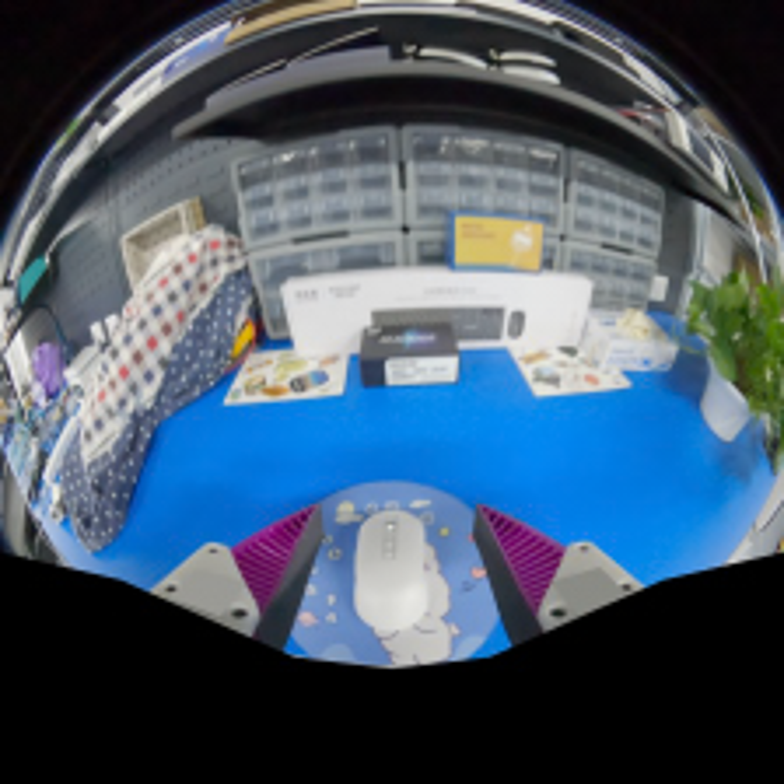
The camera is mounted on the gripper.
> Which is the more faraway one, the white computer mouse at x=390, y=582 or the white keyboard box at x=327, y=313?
Given the white computer mouse at x=390, y=582 and the white keyboard box at x=327, y=313, the farther one from the lens is the white keyboard box.
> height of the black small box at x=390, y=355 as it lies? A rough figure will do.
In this pose, the height of the black small box at x=390, y=355 is 5cm.
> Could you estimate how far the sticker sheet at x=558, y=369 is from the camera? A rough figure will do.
From the viewpoint of this photo, the sticker sheet at x=558, y=369 is 46cm away.
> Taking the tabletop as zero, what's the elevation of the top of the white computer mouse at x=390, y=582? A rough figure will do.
Measured up from the tabletop, the highest point of the white computer mouse at x=390, y=582 is at 3cm.
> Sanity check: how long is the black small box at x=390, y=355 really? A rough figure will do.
In real life, the black small box at x=390, y=355 is about 13cm long.
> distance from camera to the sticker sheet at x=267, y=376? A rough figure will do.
The distance between the lens and the sticker sheet at x=267, y=376 is 50cm.
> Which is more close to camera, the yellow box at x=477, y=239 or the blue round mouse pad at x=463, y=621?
Between the yellow box at x=477, y=239 and the blue round mouse pad at x=463, y=621, the one more in the foreground is the blue round mouse pad.
